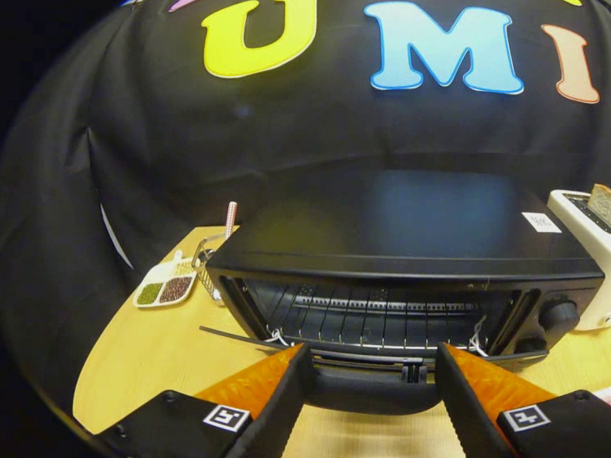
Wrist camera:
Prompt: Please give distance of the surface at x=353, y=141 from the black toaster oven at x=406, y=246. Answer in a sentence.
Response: The estimated distance from the black toaster oven at x=406, y=246 to the surface at x=353, y=141 is 41.0 cm.

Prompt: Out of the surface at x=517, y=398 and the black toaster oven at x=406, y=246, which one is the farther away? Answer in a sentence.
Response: Checking the surface at x=517, y=398 against the black toaster oven at x=406, y=246, the farther from the camera turns out to be the black toaster oven at x=406, y=246.

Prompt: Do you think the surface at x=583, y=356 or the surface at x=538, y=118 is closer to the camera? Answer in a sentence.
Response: Comparing how far the surface at x=583, y=356 and the surface at x=538, y=118 are from the camera, the nearer is the surface at x=583, y=356.

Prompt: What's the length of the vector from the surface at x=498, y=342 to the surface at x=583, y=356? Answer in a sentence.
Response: The distance of the surface at x=498, y=342 from the surface at x=583, y=356 is about 20.0 cm.

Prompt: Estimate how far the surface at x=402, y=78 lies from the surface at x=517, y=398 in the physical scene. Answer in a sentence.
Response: The actual distance between the surface at x=517, y=398 and the surface at x=402, y=78 is close to 58.8 cm.

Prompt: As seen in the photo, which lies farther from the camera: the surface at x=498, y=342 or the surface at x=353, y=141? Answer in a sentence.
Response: Of the surface at x=498, y=342 and the surface at x=353, y=141, the one with the larger depth is the surface at x=353, y=141.

